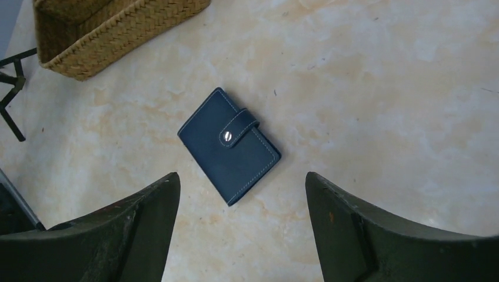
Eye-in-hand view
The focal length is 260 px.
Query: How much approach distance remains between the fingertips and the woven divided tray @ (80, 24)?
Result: 33.1 centimeters from the fingertips.
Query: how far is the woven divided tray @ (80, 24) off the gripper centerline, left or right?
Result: 27.1 centimeters left.
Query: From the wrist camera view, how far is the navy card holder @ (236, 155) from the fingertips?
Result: Roughly 10.8 centimeters.
